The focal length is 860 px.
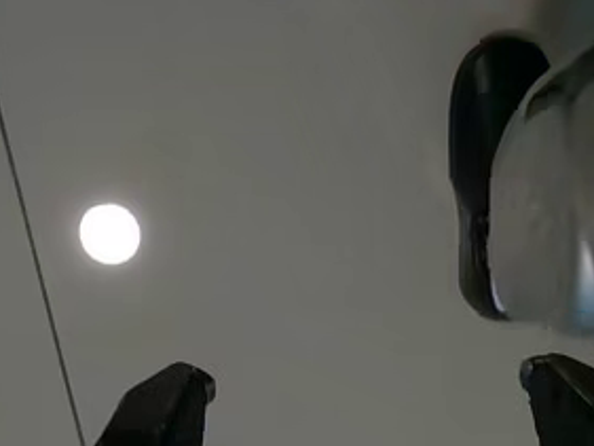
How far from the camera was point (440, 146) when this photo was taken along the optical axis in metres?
0.63

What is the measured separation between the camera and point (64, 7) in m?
0.60

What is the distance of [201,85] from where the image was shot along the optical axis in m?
0.62

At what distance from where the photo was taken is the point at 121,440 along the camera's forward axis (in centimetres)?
8.6

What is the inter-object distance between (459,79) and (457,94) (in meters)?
0.01

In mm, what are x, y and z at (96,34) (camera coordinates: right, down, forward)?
(-139, -130, 608)

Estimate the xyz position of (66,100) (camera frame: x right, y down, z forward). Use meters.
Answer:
(-0.164, -0.087, 0.623)

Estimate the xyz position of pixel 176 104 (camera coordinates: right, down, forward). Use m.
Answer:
(-0.086, -0.084, 0.623)

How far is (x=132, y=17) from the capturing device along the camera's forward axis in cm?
60.4

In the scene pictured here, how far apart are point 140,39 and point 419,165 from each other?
0.710 ft

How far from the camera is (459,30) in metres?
0.60

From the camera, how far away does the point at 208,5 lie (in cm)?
60.0

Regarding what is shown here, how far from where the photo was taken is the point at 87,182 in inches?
25.40

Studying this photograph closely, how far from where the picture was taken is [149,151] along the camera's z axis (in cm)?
63.6
